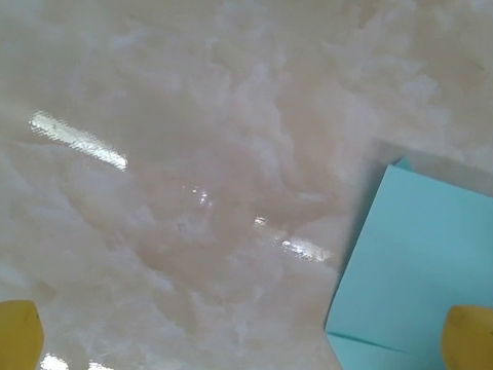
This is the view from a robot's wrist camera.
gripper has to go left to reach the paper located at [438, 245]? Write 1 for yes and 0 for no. 0
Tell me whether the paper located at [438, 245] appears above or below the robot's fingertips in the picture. above
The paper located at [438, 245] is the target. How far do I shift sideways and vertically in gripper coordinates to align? right: 11.2cm; down: 6.4cm
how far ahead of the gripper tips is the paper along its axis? 12.1cm
